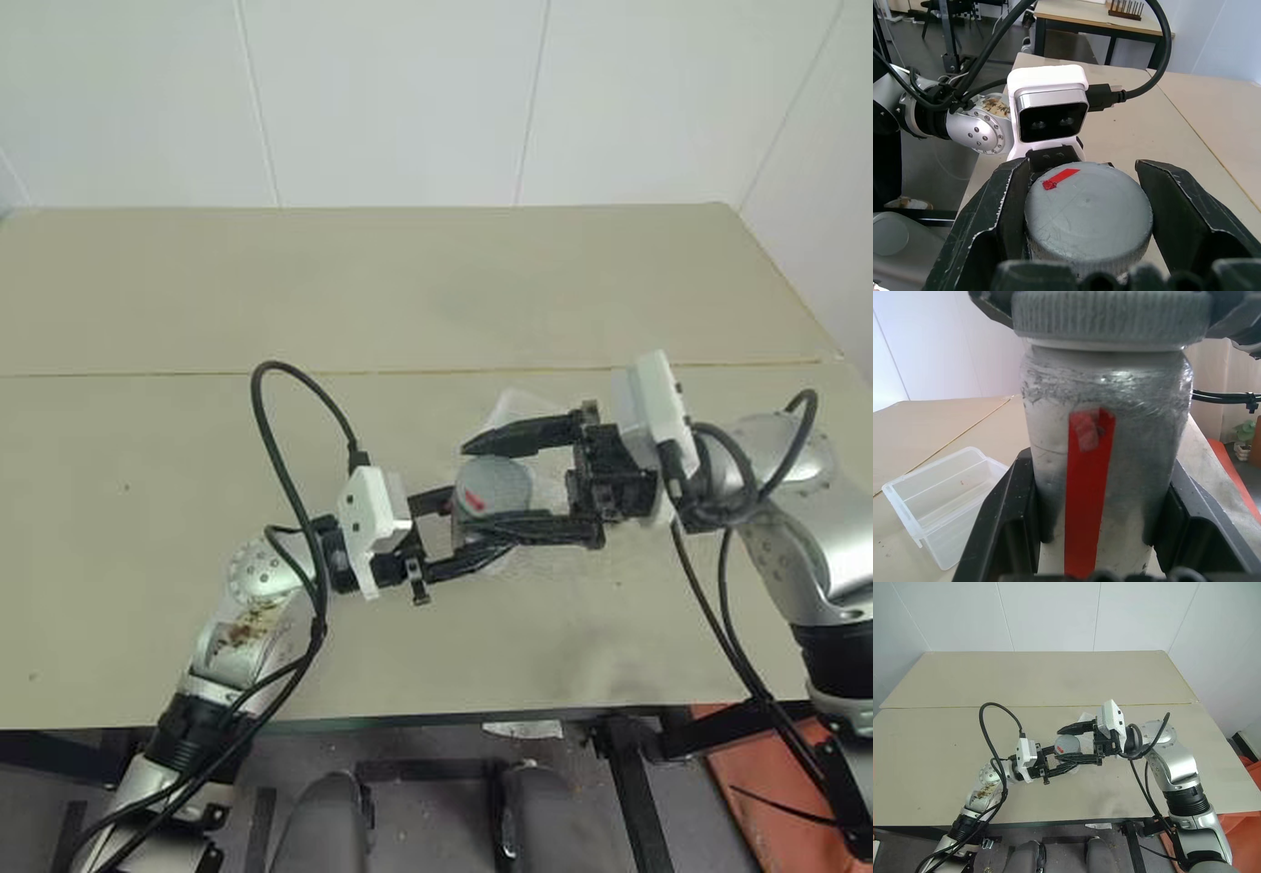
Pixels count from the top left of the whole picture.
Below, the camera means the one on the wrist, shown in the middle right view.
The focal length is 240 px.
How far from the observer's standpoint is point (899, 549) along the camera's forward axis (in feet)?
0.686

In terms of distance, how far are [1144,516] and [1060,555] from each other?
0.095ft

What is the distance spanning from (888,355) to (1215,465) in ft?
3.081

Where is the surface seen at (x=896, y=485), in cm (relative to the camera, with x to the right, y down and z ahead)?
(-16.3, 4.7, 22.4)

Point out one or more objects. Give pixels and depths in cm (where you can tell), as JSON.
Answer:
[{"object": "shallow clear plastic box", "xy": [939, 497]}, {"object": "red strip", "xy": [1103, 473], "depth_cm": 5.7}]

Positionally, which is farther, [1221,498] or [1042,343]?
[1221,498]

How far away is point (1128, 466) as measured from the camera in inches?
2.24

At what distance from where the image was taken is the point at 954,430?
0.474 meters

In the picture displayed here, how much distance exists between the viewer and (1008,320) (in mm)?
62

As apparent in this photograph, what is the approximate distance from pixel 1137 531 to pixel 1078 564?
2.0 cm

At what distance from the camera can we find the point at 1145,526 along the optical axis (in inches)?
2.64

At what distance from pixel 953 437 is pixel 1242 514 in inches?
17.17

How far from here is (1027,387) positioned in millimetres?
60

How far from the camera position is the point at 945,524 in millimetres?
173

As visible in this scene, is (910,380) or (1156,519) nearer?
(1156,519)

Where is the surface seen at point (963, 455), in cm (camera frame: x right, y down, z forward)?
(-11.8, 2.2, 26.9)

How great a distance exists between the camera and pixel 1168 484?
66 mm

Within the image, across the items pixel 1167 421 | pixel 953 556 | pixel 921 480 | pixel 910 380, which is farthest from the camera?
pixel 910 380
